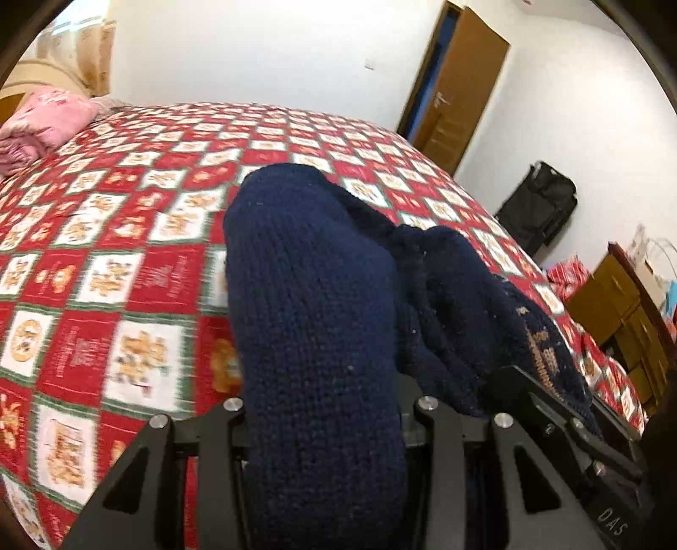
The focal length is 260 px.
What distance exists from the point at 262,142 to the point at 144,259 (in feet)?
1.462

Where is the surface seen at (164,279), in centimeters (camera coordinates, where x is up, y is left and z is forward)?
(1.0, 16.5, 22.0)

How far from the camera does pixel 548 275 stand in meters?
1.238

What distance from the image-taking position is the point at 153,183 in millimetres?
338

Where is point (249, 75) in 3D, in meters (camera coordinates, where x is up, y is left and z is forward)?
(1.604, 0.607, 1.381)

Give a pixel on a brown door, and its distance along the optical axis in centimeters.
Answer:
(460, 93), 158.8 centimeters

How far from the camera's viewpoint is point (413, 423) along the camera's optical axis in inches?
2.64

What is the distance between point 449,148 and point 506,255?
1902mm

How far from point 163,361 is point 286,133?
0.707m

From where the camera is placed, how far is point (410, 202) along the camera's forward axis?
49.1cm

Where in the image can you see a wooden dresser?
(617,305)

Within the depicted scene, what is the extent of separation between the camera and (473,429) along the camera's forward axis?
62 millimetres

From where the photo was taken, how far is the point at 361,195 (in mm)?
443

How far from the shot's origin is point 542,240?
1.374 meters

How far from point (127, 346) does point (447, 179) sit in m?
0.889

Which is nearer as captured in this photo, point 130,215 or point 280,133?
point 130,215

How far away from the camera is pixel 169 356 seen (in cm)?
17.0

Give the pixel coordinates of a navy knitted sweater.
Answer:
(313, 321)

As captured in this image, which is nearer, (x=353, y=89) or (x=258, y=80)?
(x=258, y=80)

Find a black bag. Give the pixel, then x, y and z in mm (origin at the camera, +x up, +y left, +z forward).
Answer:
(541, 207), at (602, -1566, 1384)

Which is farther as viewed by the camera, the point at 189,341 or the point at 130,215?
the point at 130,215
